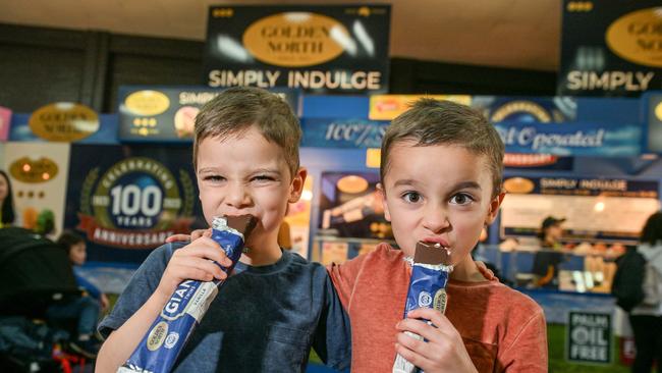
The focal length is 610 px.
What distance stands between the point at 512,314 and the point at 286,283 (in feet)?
1.52

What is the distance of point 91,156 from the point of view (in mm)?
6562

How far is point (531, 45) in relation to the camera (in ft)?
27.8

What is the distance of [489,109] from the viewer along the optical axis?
5668mm

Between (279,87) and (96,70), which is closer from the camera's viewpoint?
(279,87)

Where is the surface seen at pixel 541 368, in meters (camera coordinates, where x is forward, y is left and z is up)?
(1.14, -0.39, -0.34)

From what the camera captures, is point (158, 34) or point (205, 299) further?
point (158, 34)

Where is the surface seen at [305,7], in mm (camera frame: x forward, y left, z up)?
(6238, 265, 1826)

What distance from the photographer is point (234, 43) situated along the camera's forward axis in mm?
6238

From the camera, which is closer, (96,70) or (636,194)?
(636,194)

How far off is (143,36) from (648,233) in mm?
7457

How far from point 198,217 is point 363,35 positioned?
251 cm

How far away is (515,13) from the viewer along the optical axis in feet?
24.1

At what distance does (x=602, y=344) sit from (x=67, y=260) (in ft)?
15.6

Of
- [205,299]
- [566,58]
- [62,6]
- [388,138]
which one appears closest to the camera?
[205,299]

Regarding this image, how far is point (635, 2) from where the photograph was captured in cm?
575

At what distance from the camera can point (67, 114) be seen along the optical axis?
6664 millimetres

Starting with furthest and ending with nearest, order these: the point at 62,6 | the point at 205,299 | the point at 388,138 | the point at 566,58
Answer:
the point at 62,6 > the point at 566,58 > the point at 388,138 > the point at 205,299

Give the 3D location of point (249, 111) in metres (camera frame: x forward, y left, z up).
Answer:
(1.22, 0.16, 0.15)

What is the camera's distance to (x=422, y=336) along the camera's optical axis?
0.96m

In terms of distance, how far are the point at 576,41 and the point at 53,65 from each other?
750cm

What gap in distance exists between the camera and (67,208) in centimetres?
658

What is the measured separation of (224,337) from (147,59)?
8939mm
